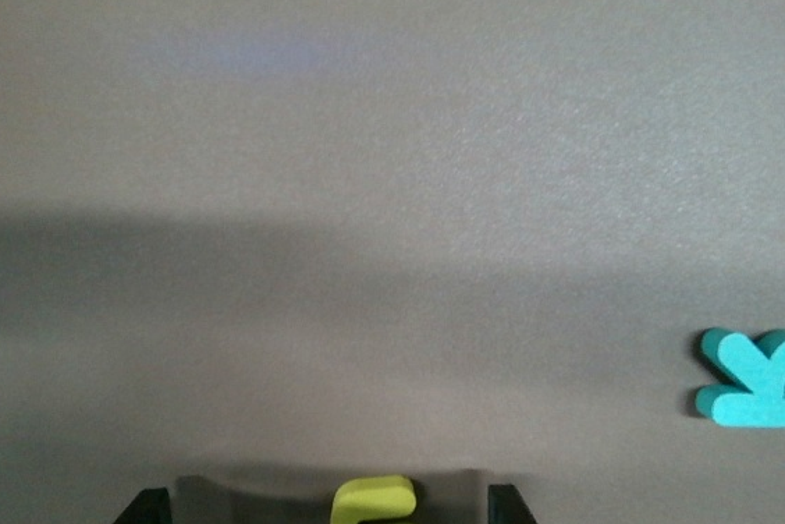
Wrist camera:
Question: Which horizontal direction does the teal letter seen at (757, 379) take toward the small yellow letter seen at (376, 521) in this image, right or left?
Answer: Left.

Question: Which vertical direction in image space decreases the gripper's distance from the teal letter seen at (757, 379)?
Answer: Up.

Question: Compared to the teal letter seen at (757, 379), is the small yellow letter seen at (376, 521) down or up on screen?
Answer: Down.

